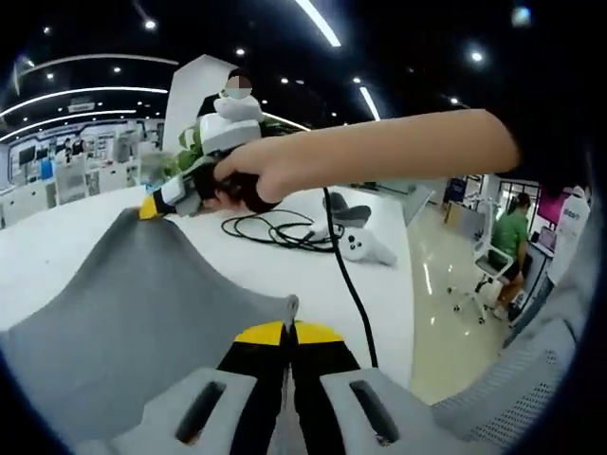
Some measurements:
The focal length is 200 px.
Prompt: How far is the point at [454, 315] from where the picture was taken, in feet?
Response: 4.6 feet

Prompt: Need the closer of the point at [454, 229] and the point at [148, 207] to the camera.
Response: the point at [148, 207]

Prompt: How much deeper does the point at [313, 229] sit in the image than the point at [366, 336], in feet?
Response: 0.8 feet

